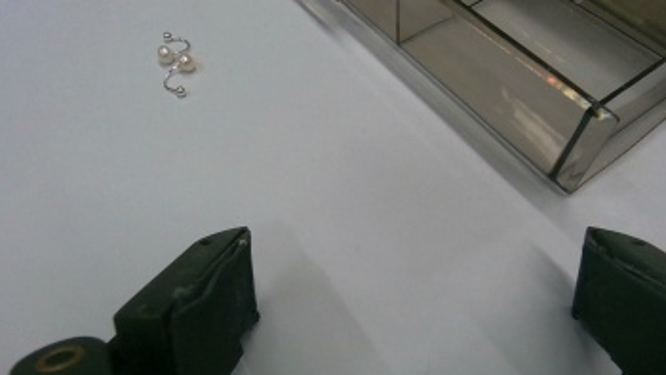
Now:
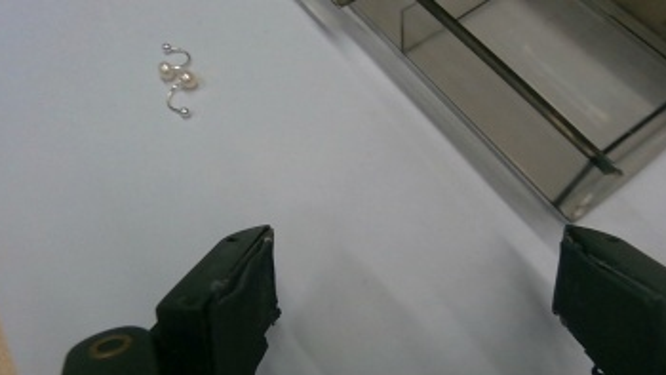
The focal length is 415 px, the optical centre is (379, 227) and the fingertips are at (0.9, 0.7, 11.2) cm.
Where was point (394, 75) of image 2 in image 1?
[390, 63]
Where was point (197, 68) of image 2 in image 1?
[195, 55]
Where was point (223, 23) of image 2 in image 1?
[224, 17]
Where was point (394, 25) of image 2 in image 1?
[390, 20]
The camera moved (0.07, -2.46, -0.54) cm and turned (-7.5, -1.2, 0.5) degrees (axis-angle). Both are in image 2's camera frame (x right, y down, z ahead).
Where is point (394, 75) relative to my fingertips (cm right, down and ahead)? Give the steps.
Same point in image 1: (390, 63)
Lens distortion: small
With the camera's turn undone = (390, 63) rotated by (7.5, 1.2, -0.5) degrees = (398, -4)
Parallax in y = -4 - 75 = -79 px
Pixels from centre = -4 - 227 = -231 px
Depth = (focal length · move down - pixels from centre · move ahead) / parallax = (415 · (-2.46) - (-231) · (-0.54)) / (-79) = (-1020.9 - 124.74) / (-79) = -1145.64 / (-79) = 14.5 cm
Right of the camera = (x - centre x) · depth / focal length = (394 - 379) · 14.5 / 415 = 0.5 cm
Down from the camera = (y - centre y) · depth / focal length = (75 - 227) · 14.5 / 415 = -5.3 cm
From the fingertips = (right, down, depth) - fingertips = (0.5, -5.3, 14.5) - (0.9, 0.7, 11.2) = (-0.4, -6.0, 3.3) cm
Between the fingers? no
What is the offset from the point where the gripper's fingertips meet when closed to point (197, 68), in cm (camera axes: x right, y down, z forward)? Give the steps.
Same point in image 1: (195, 55)
Lens distortion: small
With the camera's turn undone = (195, 55) rotated by (7.5, 1.2, -0.5) degrees = (192, -9)
Parallax in y = -9 - 68 = -77 px
Pixels from centre = -9 - 227 = -236 px
Depth = (focal length · move down - pixels from centre · move ahead) / parallax = (415 · (-2.46) - (-236) · (-0.54)) / (-77) = (-1020.9 - 127.44) / (-77) = -1148.34 / (-77) = 14.9 cm
Right of the camera = (x - centre x) · depth / focal length = (197 - 379) · 14.9 / 415 = -6.5 cm
Down from the camera = (y - centre y) · depth / focal length = (68 - 227) · 14.9 / 415 = -5.7 cm
From the fingertips = (right, down, depth) - fingertips = (-6.5, -5.7, 14.9) - (0.9, 0.7, 11.2) = (-7.4, -6.4, 3.7) cm
Between the fingers? no
